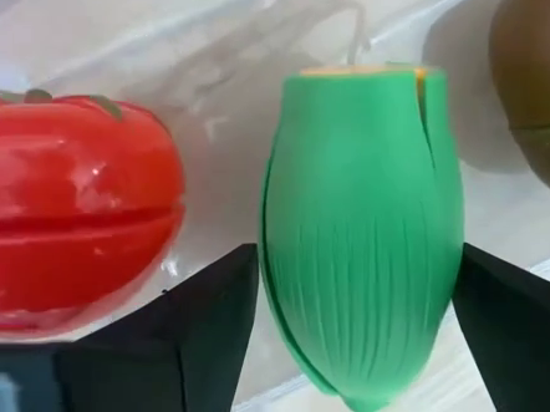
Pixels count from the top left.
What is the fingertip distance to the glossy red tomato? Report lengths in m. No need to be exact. Approximately 0.07 meters
